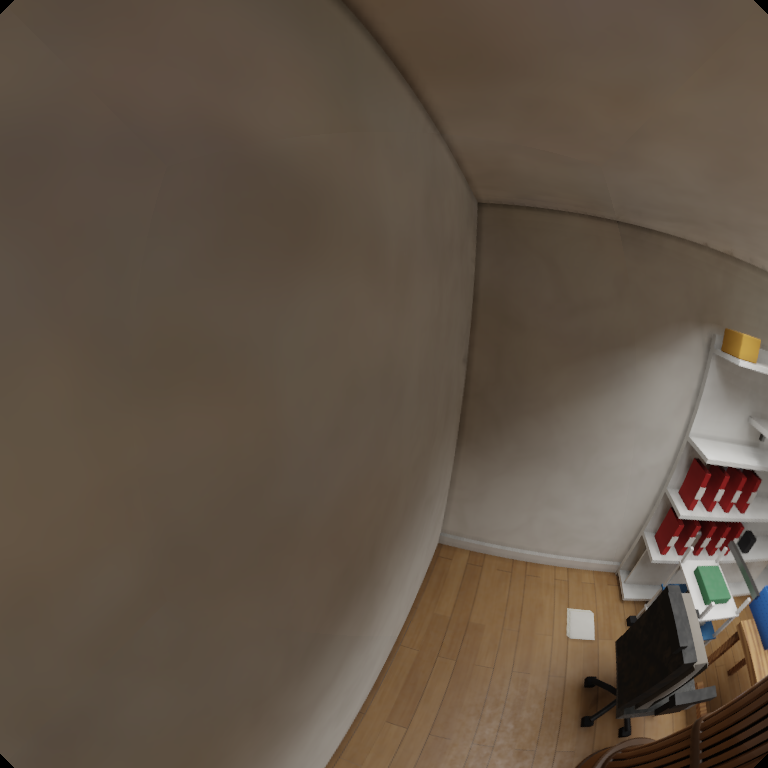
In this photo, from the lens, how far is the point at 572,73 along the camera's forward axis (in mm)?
353

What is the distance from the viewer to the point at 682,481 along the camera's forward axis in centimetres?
154.7

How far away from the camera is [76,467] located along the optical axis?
148 mm

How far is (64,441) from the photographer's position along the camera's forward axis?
139 millimetres

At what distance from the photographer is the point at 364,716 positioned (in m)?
1.129

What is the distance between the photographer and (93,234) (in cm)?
13.6

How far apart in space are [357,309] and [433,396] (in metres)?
0.744

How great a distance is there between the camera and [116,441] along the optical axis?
182 millimetres

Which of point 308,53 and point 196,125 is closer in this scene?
point 196,125

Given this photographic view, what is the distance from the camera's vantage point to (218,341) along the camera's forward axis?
27.1 centimetres

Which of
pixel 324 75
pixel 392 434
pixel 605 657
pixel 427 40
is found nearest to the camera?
pixel 324 75

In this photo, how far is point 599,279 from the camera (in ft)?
5.130

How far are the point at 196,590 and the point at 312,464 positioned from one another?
0.827 feet

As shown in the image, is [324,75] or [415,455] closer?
[324,75]

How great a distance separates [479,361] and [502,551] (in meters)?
1.650

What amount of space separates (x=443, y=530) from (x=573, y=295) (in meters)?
2.114

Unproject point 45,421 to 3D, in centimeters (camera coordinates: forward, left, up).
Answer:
(12.5, 22.1, -2.4)

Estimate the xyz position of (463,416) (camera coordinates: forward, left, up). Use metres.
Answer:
(2.185, -0.554, -0.226)

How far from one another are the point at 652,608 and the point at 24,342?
2.033 meters

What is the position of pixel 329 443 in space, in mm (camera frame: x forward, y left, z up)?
(507, 88, -96)

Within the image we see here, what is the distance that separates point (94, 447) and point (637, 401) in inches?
94.56

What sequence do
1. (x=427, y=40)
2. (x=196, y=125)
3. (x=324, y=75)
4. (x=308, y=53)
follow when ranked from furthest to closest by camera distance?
(x=427, y=40), (x=324, y=75), (x=308, y=53), (x=196, y=125)

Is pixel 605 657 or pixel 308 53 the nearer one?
pixel 308 53
